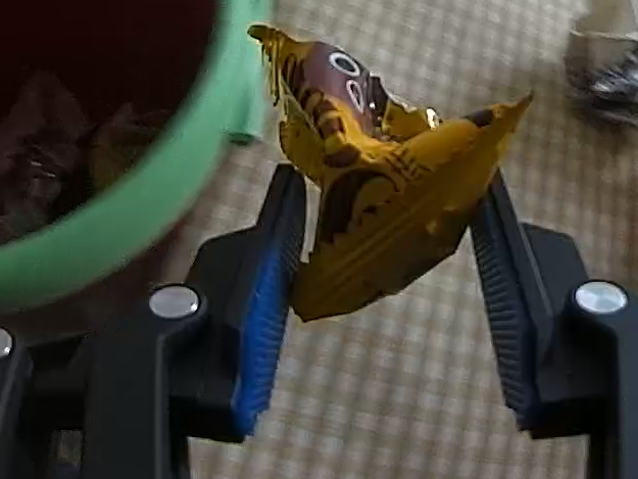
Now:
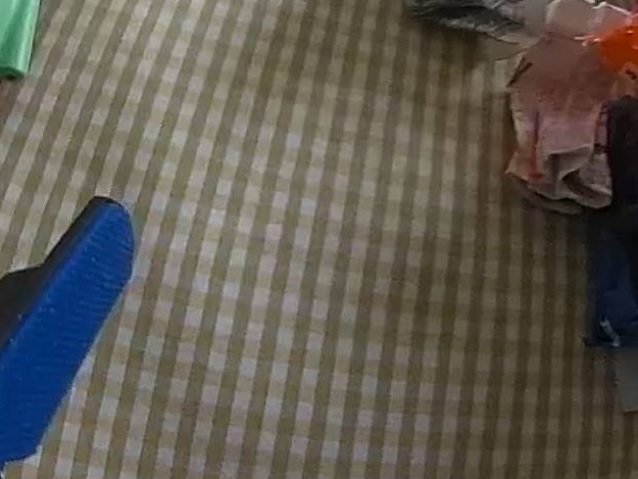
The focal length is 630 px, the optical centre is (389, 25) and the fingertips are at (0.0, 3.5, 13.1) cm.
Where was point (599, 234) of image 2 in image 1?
out of view
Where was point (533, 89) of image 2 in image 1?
out of view
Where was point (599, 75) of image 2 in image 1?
out of view
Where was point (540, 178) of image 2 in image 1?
out of view
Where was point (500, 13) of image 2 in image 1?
out of view
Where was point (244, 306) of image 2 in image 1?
[449, 354]
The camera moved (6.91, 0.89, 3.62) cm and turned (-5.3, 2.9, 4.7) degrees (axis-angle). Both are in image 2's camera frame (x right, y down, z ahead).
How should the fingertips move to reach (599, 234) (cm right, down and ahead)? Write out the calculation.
In image 1: out of view, so can't triangulate
Depth by eye ≈ 22.5 cm
Right of the camera ≈ 8.2 cm
Down from the camera ≈ 8.1 cm
Offset = (right, down, depth) − fingertips = (8.2, 8.1, 22.5) − (0.0, 3.5, 13.1) = (8.2, 4.6, 9.4) cm
Would closing now pinch that exact spot? no
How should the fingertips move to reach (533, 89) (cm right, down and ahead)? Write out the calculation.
In image 1: out of view, so can't triangulate
Depth by eye ≈ 26.4 cm
Right of the camera ≈ 6.2 cm
Down from the camera ≈ 2.8 cm
Offset = (right, down, depth) − fingertips = (6.2, 2.8, 26.4) − (0.0, 3.5, 13.1) = (6.2, -0.7, 13.3) cm
Would closing now pinch that exact spot? no
